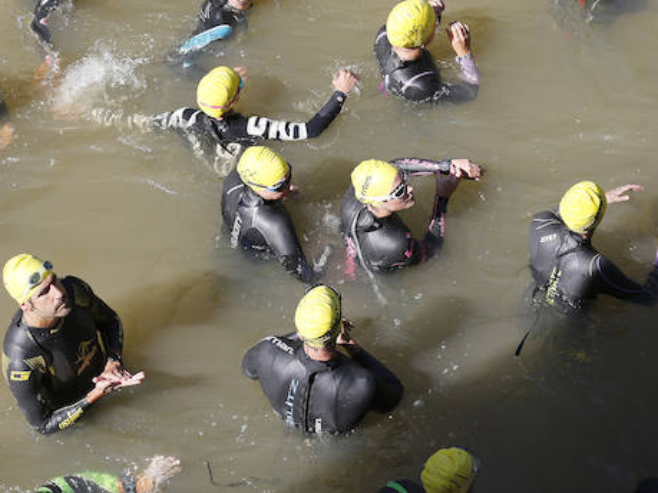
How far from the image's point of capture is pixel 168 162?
923 cm

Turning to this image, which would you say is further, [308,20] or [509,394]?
[308,20]

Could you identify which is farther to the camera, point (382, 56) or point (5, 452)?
point (382, 56)

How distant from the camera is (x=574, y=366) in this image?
7.80 metres

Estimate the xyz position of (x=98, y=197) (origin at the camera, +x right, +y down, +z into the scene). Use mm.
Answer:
(-2034, -443, 9038)

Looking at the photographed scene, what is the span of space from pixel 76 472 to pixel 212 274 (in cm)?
196

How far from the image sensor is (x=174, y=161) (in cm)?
924

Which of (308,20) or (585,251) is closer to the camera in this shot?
(585,251)

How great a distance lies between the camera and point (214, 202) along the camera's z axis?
8976mm

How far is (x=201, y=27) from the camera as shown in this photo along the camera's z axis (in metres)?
9.76

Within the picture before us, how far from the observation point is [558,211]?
28.1 ft

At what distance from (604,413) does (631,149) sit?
2743mm

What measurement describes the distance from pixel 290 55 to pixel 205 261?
2493 mm

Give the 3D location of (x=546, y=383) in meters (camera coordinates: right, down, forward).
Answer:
(1.73, 1.09, 7.74)

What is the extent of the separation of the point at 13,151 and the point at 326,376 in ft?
13.4

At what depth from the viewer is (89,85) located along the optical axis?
9.70 metres

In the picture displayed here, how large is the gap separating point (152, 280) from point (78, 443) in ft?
5.08

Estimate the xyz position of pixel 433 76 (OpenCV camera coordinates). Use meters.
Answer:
(0.97, -1.57, 9.04)

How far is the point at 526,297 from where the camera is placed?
26.7 feet

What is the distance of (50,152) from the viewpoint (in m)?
9.32

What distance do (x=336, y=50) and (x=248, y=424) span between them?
4051 millimetres
